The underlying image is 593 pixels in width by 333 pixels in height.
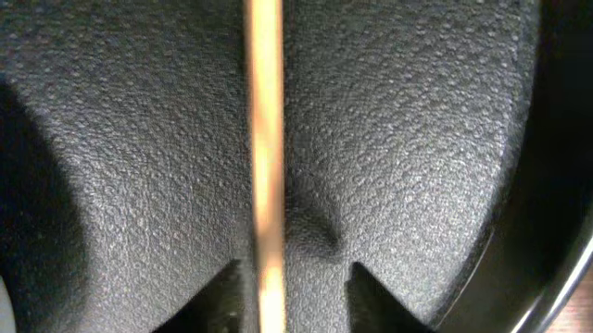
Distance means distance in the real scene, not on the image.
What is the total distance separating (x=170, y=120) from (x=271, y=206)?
0.125ft

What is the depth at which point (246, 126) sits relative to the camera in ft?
0.285

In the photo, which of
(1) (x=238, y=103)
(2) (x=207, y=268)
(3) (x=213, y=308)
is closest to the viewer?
(3) (x=213, y=308)

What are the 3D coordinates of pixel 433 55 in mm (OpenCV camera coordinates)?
(39, -31, 83)

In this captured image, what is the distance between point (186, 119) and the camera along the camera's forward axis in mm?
85

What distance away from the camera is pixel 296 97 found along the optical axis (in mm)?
84

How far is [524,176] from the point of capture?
9.9cm

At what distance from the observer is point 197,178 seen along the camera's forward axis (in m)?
0.092

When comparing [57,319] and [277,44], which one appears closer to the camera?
[277,44]

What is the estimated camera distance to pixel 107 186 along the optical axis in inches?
3.59

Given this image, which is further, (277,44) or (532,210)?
(532,210)

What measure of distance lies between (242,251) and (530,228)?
3.89 inches

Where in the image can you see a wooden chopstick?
[266, 139]

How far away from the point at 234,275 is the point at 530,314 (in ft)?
0.328

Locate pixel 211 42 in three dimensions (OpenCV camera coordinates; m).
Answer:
(-0.021, -0.032, 0.078)

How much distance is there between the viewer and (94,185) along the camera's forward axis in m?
0.091

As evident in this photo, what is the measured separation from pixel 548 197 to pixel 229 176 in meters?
0.105

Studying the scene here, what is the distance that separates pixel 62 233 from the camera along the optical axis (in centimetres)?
9.6
